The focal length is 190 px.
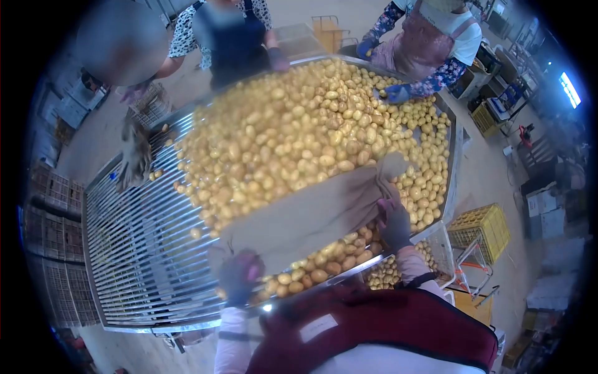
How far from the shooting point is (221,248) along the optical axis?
1.877 feet

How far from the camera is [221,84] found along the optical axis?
0.711 m

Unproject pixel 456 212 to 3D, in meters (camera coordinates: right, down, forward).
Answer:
(1.253, 0.179, 1.279)

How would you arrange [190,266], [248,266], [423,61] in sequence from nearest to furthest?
[248,266], [190,266], [423,61]

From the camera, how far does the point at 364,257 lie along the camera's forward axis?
56.0 centimetres

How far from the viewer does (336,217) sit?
533mm

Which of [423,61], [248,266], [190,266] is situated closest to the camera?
[248,266]

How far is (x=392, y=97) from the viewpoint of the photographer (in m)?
0.747

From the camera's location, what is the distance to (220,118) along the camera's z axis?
0.660 metres

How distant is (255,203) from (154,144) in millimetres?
742

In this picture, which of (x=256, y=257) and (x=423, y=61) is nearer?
(x=256, y=257)

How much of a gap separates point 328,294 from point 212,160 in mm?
564

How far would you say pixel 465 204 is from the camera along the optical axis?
127.0cm

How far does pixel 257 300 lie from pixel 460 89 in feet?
8.687

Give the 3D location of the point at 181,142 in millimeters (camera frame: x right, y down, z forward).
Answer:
(-571, -219, 692)

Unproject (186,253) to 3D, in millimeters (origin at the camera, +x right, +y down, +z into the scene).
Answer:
(-458, 228, 578)

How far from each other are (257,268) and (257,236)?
9.7 centimetres

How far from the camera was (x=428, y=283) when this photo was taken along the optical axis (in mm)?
364

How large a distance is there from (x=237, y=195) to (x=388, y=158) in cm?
48.9

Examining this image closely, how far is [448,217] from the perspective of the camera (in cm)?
56.1

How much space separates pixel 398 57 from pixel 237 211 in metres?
1.057
